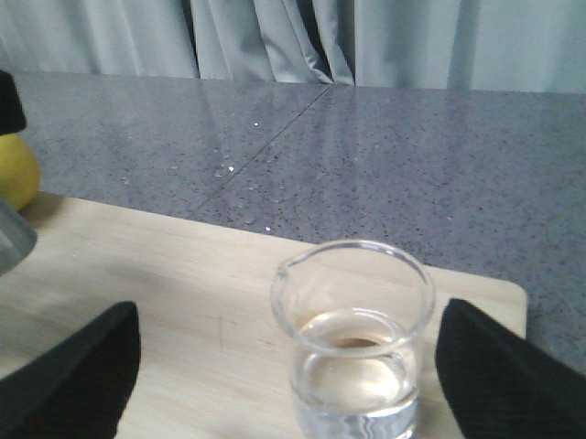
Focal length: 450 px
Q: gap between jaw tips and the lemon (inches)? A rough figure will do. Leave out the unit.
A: 10
